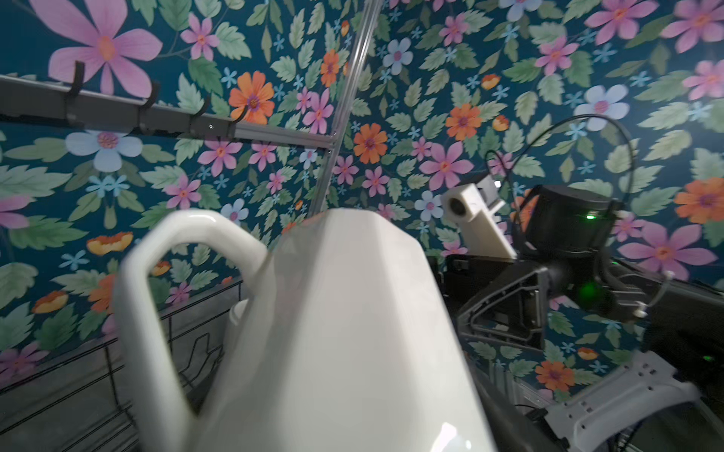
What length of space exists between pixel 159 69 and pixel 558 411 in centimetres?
81.5

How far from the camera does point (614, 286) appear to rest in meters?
0.263

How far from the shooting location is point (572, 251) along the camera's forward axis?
10.12 inches

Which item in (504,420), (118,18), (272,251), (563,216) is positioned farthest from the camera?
(118,18)

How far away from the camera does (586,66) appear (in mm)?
571

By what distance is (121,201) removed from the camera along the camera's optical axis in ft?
1.391

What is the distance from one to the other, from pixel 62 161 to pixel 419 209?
0.761 metres

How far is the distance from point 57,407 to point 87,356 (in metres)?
0.086

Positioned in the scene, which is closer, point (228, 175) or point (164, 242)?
point (164, 242)

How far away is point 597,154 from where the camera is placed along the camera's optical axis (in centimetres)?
59.2

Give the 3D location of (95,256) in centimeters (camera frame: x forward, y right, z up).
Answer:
(42.3, -42.6, -4.5)

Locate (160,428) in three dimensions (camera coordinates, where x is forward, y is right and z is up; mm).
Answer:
(62, -46, -46)

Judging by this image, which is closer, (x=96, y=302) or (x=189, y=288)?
(x=96, y=302)

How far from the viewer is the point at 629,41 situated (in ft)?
1.753

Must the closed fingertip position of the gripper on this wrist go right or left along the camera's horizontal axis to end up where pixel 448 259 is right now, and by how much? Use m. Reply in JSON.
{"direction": "right", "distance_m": 0.114}

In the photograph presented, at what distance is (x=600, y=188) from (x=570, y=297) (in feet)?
1.641

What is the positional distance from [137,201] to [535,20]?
926 mm

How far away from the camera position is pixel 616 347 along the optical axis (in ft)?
2.054

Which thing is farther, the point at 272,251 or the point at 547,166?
the point at 547,166

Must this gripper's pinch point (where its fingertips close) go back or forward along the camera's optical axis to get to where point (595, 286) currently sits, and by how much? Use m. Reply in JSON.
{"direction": "forward", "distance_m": 0.170}

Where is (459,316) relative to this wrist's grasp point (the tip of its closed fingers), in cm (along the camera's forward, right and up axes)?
(10.0, 8.5, -1.4)

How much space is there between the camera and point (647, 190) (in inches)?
21.99

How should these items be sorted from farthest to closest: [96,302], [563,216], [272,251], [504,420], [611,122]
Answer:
[611,122] → [96,302] → [563,216] → [272,251] → [504,420]

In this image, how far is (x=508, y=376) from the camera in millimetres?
759

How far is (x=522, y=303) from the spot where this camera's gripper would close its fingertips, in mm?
182

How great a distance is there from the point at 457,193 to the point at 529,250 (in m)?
0.105

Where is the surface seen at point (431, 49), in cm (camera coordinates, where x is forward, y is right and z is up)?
(70.9, 22.9, 46.8)
